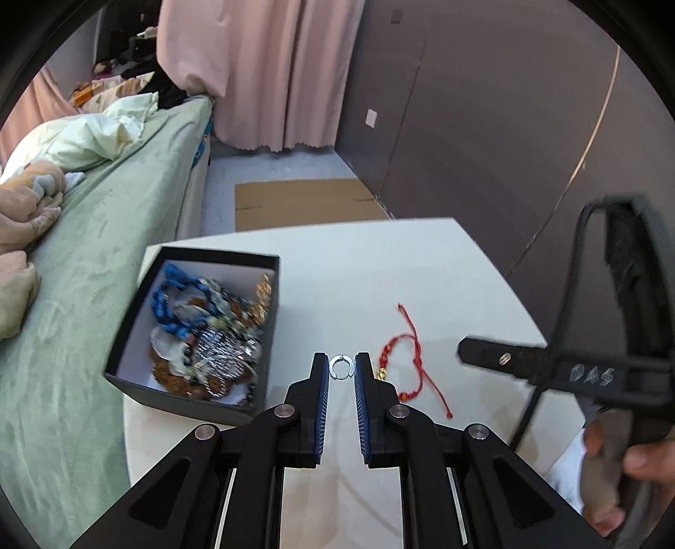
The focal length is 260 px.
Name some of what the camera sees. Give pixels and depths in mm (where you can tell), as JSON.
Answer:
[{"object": "box", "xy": [191, 333], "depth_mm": 160}, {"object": "small silver ring", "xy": [341, 365]}, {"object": "bed", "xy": [109, 236]}, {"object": "red bracelet", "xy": [407, 363]}]

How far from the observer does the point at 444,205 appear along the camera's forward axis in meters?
0.815

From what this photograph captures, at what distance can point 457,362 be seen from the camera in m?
0.218

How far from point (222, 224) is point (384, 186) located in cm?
74.5

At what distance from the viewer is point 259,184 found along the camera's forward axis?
117.5cm

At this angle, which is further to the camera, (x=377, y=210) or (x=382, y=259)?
(x=377, y=210)

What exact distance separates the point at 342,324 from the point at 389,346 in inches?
1.79

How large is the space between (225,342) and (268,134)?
1.520 m

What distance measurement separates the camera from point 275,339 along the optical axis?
0.676 ft

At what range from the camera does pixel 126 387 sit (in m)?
0.110

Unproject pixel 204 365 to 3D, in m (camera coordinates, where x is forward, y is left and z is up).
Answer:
(0.155, 0.092, -0.048)

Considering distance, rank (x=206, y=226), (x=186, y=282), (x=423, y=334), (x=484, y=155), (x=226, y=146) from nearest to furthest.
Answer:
(x=186, y=282) < (x=423, y=334) < (x=484, y=155) < (x=206, y=226) < (x=226, y=146)

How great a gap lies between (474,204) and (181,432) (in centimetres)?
84.5

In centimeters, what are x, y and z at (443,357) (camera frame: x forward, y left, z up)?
(22.0, -9.5, -5.8)

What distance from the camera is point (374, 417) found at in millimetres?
72

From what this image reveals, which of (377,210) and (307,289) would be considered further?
(377,210)

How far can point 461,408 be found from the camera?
0.189 metres

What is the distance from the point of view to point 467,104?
57.9cm
